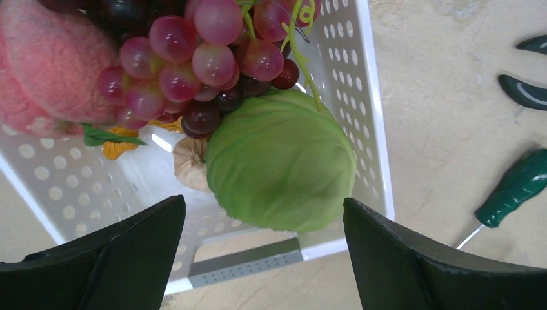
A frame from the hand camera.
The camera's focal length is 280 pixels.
### How far left/right must the TCP travel to sit in line with the cabbage seen at [282, 161] in mm?
Right 10 mm

### Is the target, the white basket seen at [82, 190], left or right of where the fingers are?
Left

### Should the TCP slide left or right to align with the green-handled screwdriver seen at [523, 182]?
Right

### How far in front of the tool tip does the cabbage seen at [282, 161] sit along the approach axis, ignoring sideways offset in mm?
16 mm

### how far do the fingers have to go forward to get to the white basket seen at [82, 190]
I need it in mm.
30 mm

### Depth estimate for the green-handled screwdriver seen at [523, 182], please. I need it in mm.
250 mm

